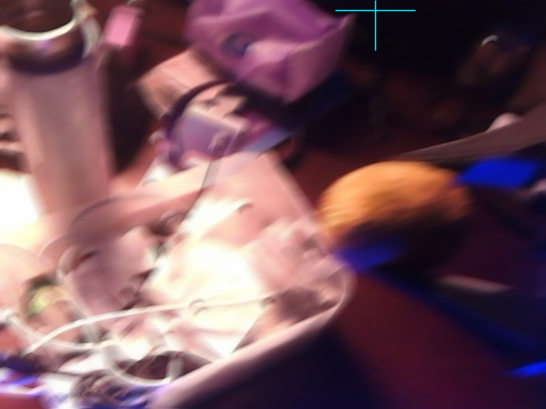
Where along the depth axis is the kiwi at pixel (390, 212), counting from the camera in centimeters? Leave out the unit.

23

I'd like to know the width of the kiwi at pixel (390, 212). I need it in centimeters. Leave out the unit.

7

